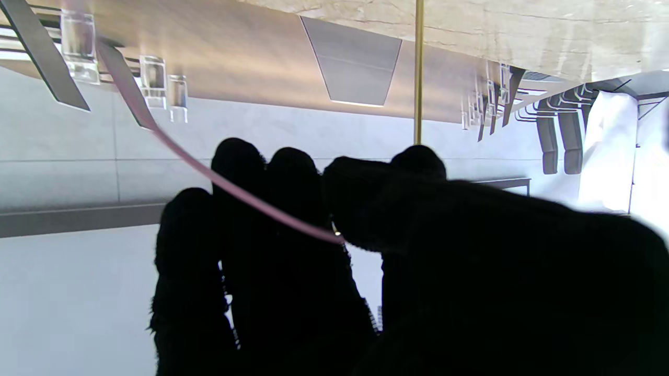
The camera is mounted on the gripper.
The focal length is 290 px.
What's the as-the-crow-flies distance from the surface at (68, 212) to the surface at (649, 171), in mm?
roughly 4796 mm
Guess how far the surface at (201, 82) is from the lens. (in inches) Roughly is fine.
roughly 16 in
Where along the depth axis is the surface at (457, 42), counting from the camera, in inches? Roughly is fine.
roughly 21 in
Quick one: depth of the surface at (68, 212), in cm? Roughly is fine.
roughly 35 cm
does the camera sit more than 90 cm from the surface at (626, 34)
no
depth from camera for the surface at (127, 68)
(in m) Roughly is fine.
roughly 0.37 m
